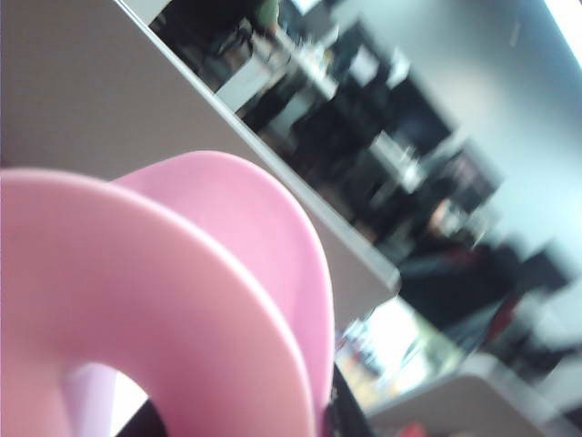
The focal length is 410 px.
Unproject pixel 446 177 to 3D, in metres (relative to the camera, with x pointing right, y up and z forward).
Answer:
(1.239, 0.331, 3.428)

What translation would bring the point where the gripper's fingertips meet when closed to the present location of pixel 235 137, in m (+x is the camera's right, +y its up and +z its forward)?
(-0.066, 0.135, 0.411)

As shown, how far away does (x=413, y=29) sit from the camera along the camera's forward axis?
357.0 cm

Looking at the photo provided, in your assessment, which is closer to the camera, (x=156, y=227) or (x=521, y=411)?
(x=156, y=227)

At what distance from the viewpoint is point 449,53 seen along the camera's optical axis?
362.7 centimetres

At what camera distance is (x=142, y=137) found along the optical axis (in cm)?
51.9

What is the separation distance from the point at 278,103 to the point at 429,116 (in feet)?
4.061

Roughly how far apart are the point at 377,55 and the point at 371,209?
45.65 inches

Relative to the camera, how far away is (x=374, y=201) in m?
3.099

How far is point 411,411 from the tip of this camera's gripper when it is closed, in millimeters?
566

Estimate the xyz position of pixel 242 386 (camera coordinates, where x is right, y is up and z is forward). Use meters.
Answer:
(-0.009, -0.028, 0.069)

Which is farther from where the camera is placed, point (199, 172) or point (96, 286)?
point (199, 172)

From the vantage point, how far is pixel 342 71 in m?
3.060

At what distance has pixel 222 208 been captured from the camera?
10.8cm

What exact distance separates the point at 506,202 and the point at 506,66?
122.8cm

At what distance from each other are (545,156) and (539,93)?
22.45 inches

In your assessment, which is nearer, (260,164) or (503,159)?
(260,164)

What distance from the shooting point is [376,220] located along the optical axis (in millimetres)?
3154

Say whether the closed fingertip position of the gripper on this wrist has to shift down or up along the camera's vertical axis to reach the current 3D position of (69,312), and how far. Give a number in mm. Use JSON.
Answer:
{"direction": "up", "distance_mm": 21}

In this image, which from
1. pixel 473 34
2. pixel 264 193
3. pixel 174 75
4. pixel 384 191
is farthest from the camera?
pixel 473 34

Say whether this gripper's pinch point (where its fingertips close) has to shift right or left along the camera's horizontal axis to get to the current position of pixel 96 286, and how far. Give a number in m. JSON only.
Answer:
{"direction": "left", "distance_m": 0.024}

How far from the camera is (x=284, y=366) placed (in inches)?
2.68

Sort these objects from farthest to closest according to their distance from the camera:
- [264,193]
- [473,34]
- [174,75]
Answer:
[473,34] → [174,75] → [264,193]

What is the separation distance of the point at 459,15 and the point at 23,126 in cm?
382.9

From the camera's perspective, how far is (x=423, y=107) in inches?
125.66

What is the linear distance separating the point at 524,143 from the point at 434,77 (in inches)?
40.89

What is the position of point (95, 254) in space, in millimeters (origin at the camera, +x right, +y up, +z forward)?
(-32, -6, 67)
